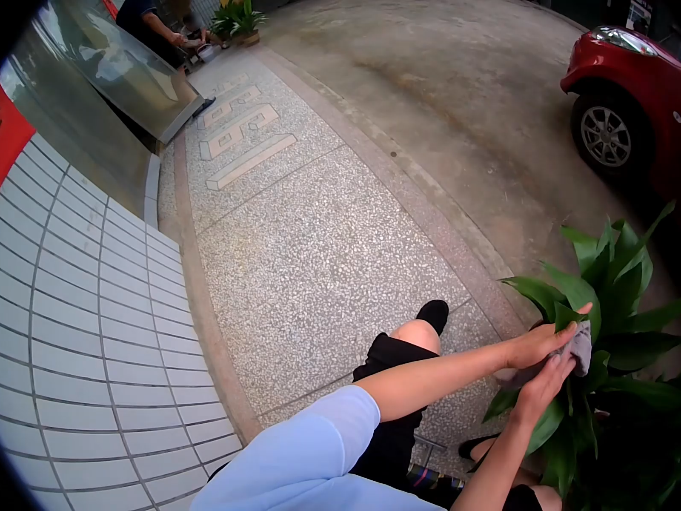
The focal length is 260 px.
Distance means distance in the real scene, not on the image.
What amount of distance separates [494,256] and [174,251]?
1362mm

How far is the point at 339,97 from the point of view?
4.516ft

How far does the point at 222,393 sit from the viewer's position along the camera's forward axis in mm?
838

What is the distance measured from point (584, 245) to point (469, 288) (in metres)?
0.455

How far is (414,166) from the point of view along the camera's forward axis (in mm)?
1044

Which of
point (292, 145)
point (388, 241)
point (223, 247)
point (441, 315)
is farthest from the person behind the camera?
point (292, 145)

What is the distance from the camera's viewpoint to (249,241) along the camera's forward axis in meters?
1.074

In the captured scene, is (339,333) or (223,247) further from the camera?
(223,247)

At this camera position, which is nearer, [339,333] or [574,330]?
[574,330]

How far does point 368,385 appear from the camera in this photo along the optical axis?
12.44 inches

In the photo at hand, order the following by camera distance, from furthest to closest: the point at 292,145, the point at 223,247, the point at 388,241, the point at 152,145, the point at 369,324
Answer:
the point at 152,145 → the point at 292,145 → the point at 223,247 → the point at 388,241 → the point at 369,324

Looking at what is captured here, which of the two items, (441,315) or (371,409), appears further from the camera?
(441,315)

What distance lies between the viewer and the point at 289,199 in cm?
111.5

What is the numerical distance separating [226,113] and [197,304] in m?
1.312

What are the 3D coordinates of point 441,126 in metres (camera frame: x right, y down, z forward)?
(0.504, -0.658, 1.134)

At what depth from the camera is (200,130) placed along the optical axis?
61.45 inches

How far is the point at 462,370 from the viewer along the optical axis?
28.5 cm

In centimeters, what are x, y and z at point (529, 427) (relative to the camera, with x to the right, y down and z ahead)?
(24.8, 23.1, 22.1)

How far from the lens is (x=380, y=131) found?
1.173 meters

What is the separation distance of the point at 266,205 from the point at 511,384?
1.116 m

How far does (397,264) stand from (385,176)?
396mm

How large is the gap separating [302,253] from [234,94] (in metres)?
1.589

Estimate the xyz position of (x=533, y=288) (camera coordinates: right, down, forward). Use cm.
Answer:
(39.5, 6.8, 42.5)
